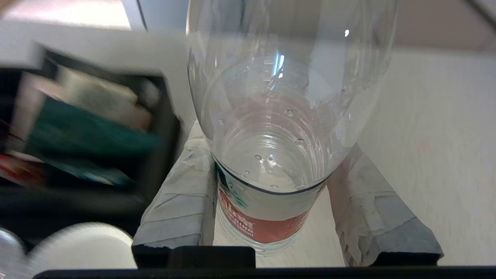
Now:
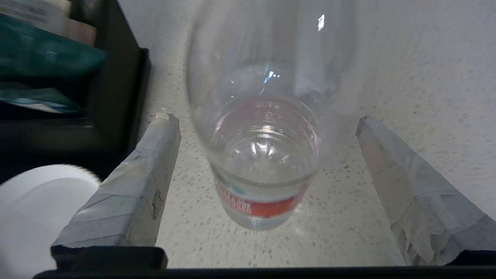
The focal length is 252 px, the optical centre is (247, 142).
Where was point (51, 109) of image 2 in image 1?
[109, 182]
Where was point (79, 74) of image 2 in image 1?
[135, 153]
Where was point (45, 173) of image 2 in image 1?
[92, 232]
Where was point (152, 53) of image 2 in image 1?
[184, 120]
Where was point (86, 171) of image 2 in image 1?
[125, 232]
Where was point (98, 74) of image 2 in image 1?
[149, 152]
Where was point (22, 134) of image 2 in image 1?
[80, 199]
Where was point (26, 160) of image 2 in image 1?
[73, 217]
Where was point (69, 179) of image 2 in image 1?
[108, 238]
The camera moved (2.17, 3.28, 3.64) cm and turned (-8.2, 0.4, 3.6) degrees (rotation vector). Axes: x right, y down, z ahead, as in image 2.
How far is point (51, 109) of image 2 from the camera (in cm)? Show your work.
Same point in image 1: (109, 182)
Lens distortion: small
Without the rotation = (109, 182) rotated by (8.2, -0.4, -3.6) degrees = (110, 154)
Shift in x = 110 - 51 = 59 px
Pixels from centre = 110 - 247 = -137 px
Depth = (focal length * move right - pixels from centre * move ahead) / shift = (252 * 2.17 - (-137) * 3.64) / 59 = (546.84 - (-498.68)) / 59 = 1045.52 / 59 = 17.7 cm
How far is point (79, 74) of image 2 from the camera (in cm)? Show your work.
Same point in image 1: (135, 153)
Lens distortion: small
Without the rotation = (135, 153) rotated by (8.2, -0.4, -3.6) degrees = (132, 124)
Shift in x = 132 - 79 = 53 px
Pixels from centre = 132 - 247 = -115 px
Depth = (focal length * move right - pixels from centre * move ahead) / shift = (252 * 2.17 - (-115) * 3.64) / 53 = (546.84 - (-418.6)) / 53 = 965.44 / 53 = 18.2 cm
